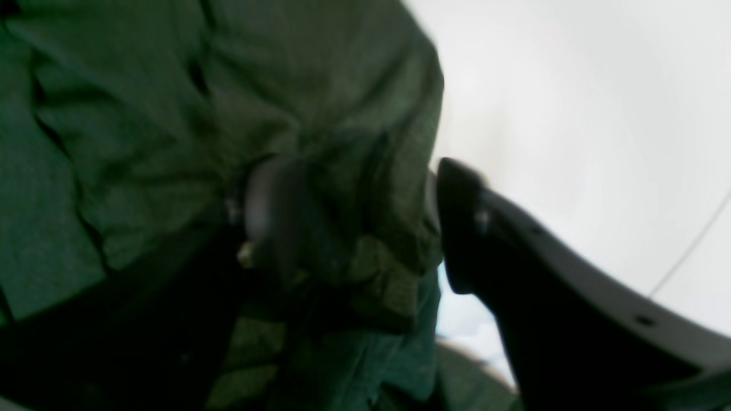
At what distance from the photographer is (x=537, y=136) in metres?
0.13

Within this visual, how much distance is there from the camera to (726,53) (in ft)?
0.38

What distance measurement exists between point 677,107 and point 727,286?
0.08 m

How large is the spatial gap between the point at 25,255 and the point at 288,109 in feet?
0.49

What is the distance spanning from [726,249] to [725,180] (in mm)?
30

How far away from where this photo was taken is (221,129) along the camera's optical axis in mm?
124

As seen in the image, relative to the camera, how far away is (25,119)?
0.432 ft

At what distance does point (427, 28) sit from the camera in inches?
4.81

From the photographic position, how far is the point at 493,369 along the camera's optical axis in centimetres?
13.7

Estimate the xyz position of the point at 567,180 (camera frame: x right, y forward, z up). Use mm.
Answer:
(84, 131, 11)

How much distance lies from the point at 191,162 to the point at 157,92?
0.03m

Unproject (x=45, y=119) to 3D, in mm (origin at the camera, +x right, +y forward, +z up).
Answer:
(-137, 131, 37)

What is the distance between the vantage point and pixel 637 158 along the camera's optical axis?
126 mm

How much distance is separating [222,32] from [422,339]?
14.4 centimetres

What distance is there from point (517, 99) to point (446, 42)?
3.6 centimetres

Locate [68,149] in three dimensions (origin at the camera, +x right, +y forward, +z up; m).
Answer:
(-0.129, 0.134, 0.024)

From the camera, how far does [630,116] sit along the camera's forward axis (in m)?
0.12

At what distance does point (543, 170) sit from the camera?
131 millimetres
